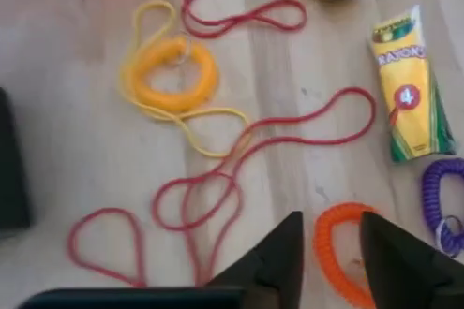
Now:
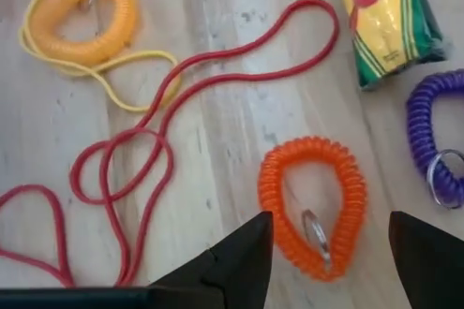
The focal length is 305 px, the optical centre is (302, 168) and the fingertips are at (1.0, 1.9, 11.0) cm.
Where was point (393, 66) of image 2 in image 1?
[419, 154]
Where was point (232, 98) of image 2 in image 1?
[290, 156]
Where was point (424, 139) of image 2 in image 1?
[433, 207]
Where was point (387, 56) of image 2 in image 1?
[417, 147]
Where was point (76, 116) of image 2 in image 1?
[157, 154]
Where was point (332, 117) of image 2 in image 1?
[367, 180]
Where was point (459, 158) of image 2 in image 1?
[457, 222]
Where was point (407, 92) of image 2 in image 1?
[422, 169]
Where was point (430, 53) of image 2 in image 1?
[447, 151]
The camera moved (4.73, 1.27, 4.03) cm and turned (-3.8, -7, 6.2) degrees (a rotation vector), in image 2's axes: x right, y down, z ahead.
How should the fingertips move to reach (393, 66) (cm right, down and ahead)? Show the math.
Match in image 1: (419, 154)
Lens distortion: small
Corrected for the turn = (419, 154) rotated by (3.8, 7, -6.2) degrees = (461, 117)
Parallax in x = 461 − 393 = 68 px
Pixels from centre = 461 − 302 = 159 px
Depth = (focal length × move right − pixels from centre × move ahead) / parallax = (305 × 4.73 − 159 × 4.03) / 68 = (1442.65 − 640.77) / 68 = 801.88 / 68 = 11.8 cm
Right of the camera = (x − centre x) × depth / focal length = (393 − 302) × 11.8 / 305 = 3.5 cm
Down from the camera = (y − centre y) × depth / focal length = (66 − 168) × 11.8 / 305 = -3.9 cm
Offset = (right, down, depth) − fingertips = (3.5, -3.9, 11.8) − (1.0, 1.9, 11.0) = (2.5, -5.8, 0.8) cm
If I closed now, would that point be between the fingertips? no
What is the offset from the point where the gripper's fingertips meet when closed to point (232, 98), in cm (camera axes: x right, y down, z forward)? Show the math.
Match in image 1: (290, 156)
Lens distortion: small
Corrected for the turn = (290, 156) rotated by (3.8, 7, -6.2) degrees = (325, 135)
Parallax in x = 325 − 232 = 93 px
Pixels from centre = 325 − 302 = 23 px
Depth = (focal length × move right − pixels from centre × move ahead) / parallax = (305 × 4.73 − 23 × 4.03) / 93 = (1442.65 − 92.69) / 93 = 1349.96 / 93 = 14.5 cm
Right of the camera = (x − centre x) × depth / focal length = (232 − 302) × 14.5 / 305 = -3.3 cm
Down from the camera = (y − centre y) × depth / focal length = (98 − 168) × 14.5 / 305 = -3.3 cm
Offset = (right, down, depth) − fingertips = (-3.3, -3.3, 14.5) − (1.0, 1.9, 11.0) = (-4.3, -5.2, 3.5) cm
If I closed now, would that point be between the fingertips? no
